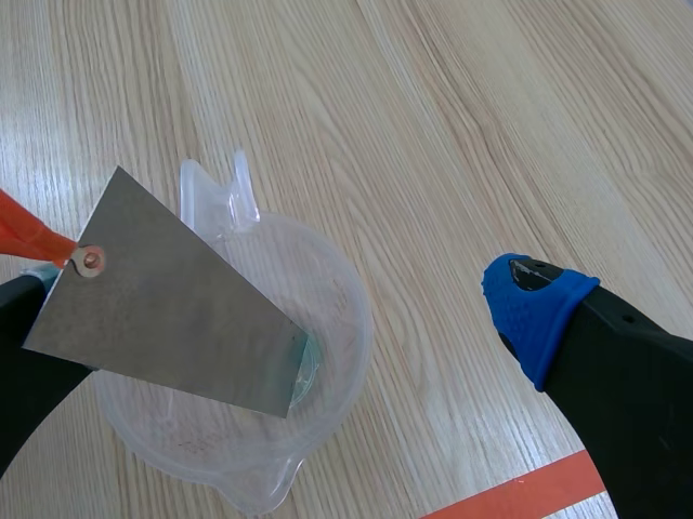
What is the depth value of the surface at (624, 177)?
It's about 0.292 meters away.

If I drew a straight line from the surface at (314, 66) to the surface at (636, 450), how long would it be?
Around 0.313 meters.

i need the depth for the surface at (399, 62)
Roughly 0.321 meters from the viewpoint.

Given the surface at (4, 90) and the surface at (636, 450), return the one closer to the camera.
The surface at (636, 450) is nearer.

